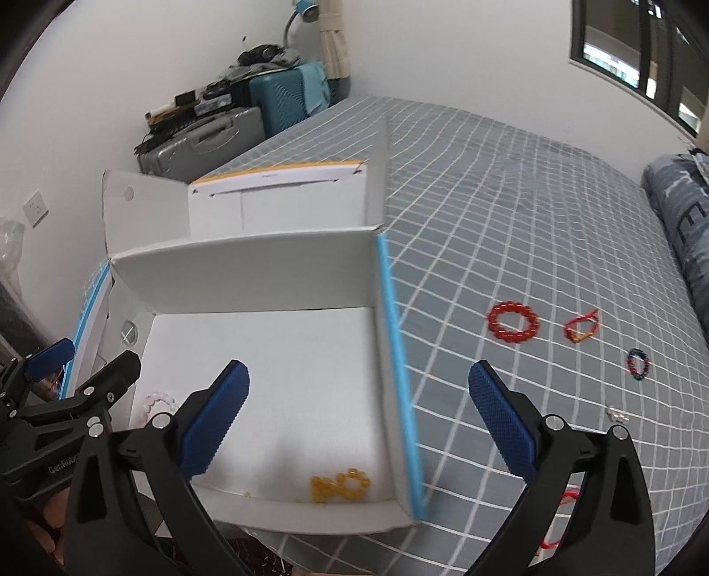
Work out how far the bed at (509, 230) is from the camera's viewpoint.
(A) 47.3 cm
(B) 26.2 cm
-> (A)
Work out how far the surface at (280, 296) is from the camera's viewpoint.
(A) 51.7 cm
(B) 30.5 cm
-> (B)
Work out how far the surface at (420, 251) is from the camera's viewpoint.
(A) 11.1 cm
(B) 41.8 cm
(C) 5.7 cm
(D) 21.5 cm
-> (B)
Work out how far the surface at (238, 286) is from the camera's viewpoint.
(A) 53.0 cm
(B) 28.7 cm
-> (B)
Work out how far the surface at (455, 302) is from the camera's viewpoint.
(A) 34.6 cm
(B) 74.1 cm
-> (A)
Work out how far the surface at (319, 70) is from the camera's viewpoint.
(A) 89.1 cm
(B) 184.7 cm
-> (A)
